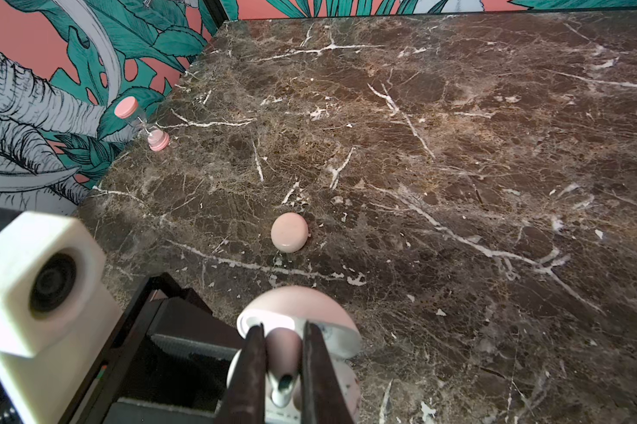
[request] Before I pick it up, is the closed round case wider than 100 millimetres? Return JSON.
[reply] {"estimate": false}
